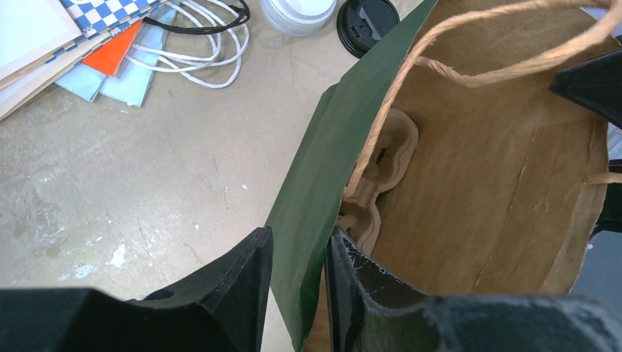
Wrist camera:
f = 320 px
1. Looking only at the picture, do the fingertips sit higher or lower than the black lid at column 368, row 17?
In the picture, the fingertips appear lower than the black lid at column 368, row 17.
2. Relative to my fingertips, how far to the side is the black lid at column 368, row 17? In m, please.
Looks like 0.077 meters to the right.
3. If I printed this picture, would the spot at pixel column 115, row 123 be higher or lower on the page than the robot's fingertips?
The spot at pixel column 115, row 123 is higher in the picture.
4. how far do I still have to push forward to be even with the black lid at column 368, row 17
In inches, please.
The black lid at column 368, row 17 is 13.7 inches ahead.
